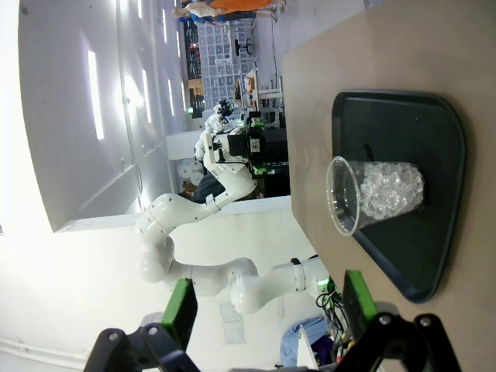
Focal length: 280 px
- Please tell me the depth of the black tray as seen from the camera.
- 11.0 inches
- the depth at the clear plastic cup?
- 10.7 inches
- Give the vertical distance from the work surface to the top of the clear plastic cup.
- 4.2 inches
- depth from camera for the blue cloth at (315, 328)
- 87.7 inches
